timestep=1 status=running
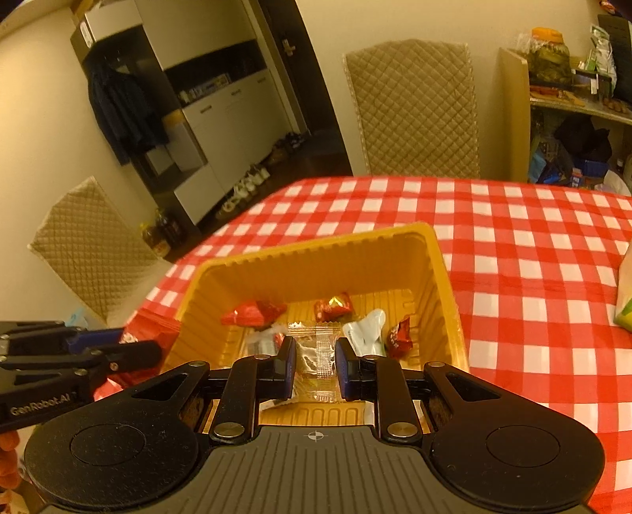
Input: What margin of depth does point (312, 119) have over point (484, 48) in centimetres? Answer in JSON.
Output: {"value_cm": 221.0}
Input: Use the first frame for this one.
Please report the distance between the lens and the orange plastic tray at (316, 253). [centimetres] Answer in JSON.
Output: {"value_cm": 30.5}
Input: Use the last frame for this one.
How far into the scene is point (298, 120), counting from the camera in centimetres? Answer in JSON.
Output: {"value_cm": 286.4}
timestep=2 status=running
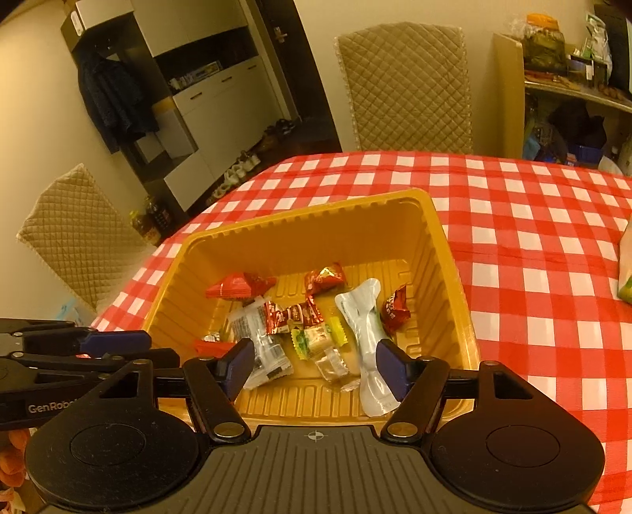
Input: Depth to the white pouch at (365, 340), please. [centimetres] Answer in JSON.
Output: {"value_cm": 22.3}
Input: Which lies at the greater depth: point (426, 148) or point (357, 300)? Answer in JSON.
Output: {"value": "point (426, 148)"}
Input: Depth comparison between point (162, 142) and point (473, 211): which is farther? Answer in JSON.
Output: {"value": "point (162, 142)"}
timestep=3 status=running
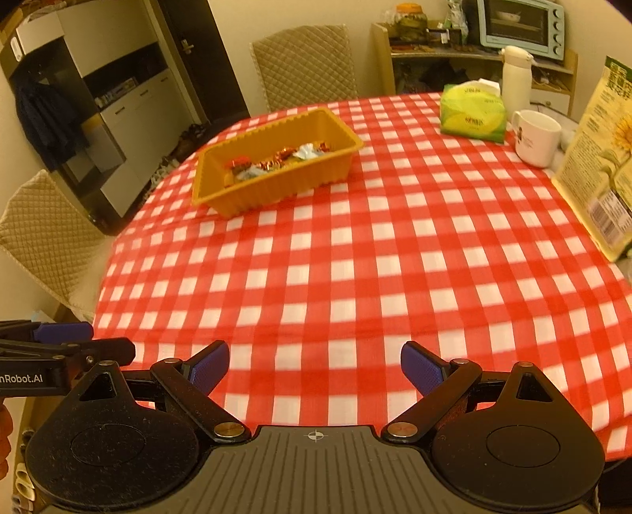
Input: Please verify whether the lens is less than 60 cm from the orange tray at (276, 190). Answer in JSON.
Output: {"value": true}
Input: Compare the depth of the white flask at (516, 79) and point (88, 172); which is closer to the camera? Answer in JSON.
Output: {"value": "white flask at (516, 79)"}
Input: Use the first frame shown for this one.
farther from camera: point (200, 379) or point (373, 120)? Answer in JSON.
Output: {"value": "point (373, 120)"}
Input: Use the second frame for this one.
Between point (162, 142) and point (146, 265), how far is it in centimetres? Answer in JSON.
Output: {"value_cm": 209.1}
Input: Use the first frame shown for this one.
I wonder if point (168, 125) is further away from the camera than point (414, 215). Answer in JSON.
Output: {"value": true}
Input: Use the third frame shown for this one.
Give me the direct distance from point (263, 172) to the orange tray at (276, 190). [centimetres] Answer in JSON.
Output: {"value_cm": 7.5}
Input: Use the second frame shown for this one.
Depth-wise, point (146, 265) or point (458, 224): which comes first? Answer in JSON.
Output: {"value": "point (458, 224)"}
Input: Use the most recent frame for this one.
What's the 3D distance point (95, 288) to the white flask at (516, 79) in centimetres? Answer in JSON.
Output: {"value_cm": 157.5}
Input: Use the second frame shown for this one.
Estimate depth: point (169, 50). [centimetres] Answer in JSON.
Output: {"value_cm": 152.1}
